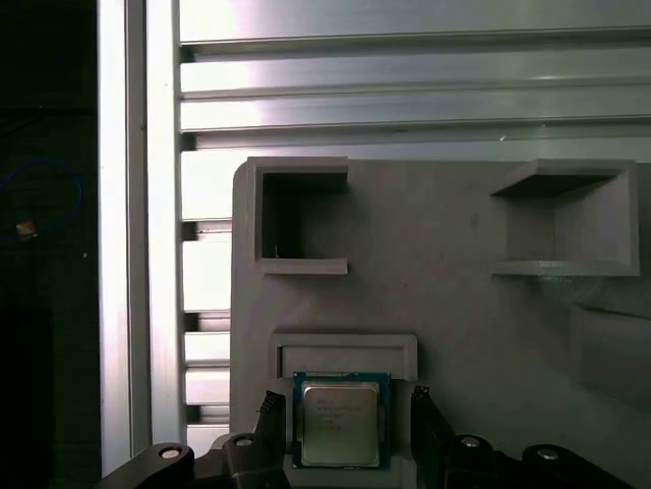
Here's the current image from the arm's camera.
Between the surface at (42, 100) and the surface at (295, 61), the one lying at greater depth is the surface at (42, 100).
When the surface at (47, 261) and the surface at (432, 139) are compared by distance to the camera, the closer is the surface at (432, 139).
Looking through the camera, the surface at (613, 285) is about 16.6 centimetres away.
